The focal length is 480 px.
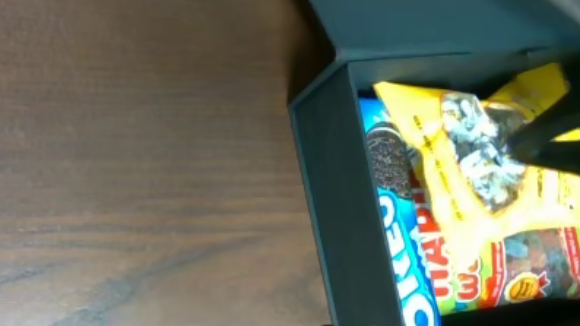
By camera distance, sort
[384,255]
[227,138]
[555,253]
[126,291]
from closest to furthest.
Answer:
1. [384,255]
2. [126,291]
3. [227,138]
4. [555,253]

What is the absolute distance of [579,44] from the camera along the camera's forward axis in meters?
0.274

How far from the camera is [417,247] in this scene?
259 mm

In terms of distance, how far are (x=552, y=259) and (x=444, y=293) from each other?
8.5cm

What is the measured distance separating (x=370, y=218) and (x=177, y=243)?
0.107 m

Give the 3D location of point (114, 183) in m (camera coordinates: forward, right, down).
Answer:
(0.260, -0.091, 0.011)

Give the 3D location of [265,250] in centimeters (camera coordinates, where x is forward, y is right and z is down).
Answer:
(27.8, -1.4, 5.1)

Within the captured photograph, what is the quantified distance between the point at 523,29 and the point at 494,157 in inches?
3.01

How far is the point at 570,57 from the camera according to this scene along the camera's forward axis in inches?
11.58

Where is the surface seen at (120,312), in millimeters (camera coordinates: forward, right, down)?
(251, -86, 77)

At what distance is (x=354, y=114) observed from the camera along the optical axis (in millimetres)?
228

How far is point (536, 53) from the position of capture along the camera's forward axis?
268 millimetres

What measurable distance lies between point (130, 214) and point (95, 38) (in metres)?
0.095

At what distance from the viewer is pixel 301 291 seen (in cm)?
28.1

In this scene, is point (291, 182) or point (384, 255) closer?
point (384, 255)

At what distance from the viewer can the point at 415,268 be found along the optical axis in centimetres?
25.8

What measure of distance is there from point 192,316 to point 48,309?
6.8cm

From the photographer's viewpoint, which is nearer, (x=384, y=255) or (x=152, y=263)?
(x=384, y=255)

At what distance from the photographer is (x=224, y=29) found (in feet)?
0.952

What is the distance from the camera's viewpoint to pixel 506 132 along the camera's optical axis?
28.8cm

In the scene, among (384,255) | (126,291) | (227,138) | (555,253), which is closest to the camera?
(384,255)

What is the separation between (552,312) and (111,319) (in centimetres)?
28.5

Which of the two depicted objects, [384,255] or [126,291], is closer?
[384,255]
